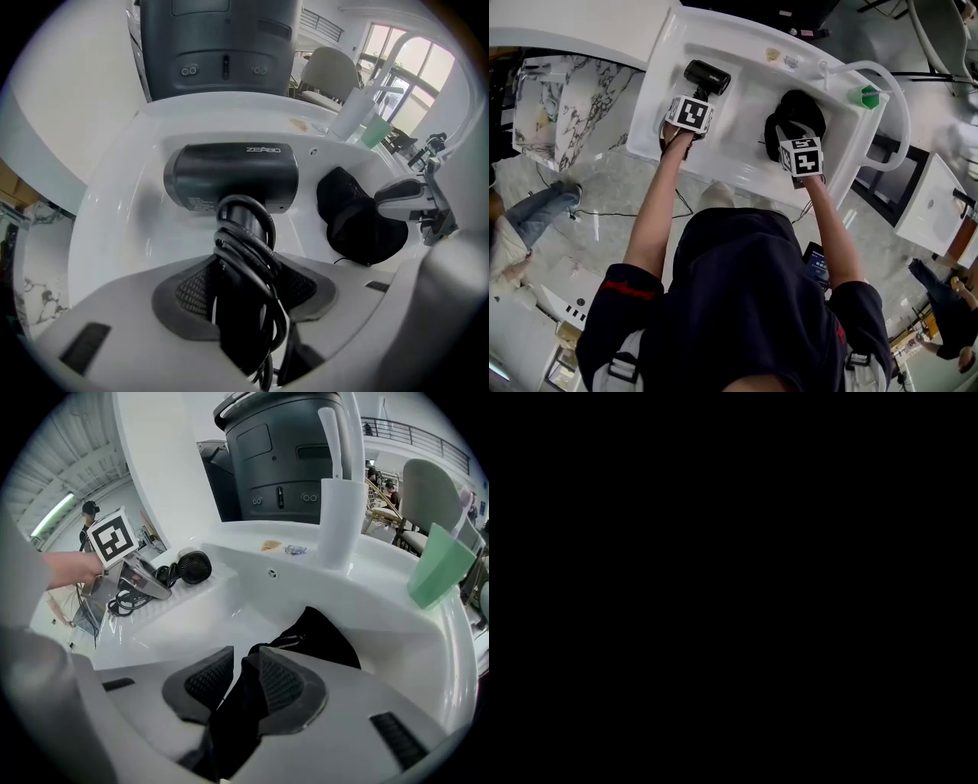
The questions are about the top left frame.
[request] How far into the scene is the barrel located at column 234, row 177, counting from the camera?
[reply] 102mm.
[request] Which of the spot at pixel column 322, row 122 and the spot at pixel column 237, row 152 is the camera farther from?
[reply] The spot at pixel column 322, row 122.
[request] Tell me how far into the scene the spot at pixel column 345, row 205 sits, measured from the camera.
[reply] 208mm.
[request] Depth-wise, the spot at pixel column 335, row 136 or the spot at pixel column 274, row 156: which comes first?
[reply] The spot at pixel column 274, row 156.
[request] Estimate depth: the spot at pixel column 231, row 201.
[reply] 103mm.
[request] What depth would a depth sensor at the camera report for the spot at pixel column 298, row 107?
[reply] 205mm.
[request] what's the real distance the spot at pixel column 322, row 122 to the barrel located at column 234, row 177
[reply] 280mm.
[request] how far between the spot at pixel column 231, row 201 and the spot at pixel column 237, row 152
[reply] 47mm.
